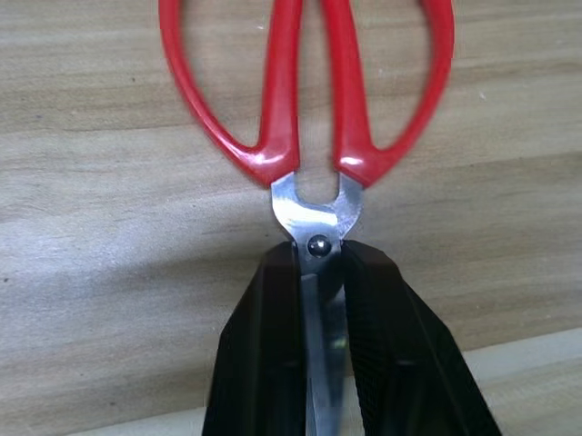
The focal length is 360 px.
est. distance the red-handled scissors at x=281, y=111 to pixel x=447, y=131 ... 56 mm
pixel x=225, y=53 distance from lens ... 106 mm
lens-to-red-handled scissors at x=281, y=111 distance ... 99 mm
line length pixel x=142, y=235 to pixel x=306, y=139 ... 54 mm
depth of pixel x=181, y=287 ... 100 mm
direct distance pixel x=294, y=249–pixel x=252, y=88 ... 50 mm
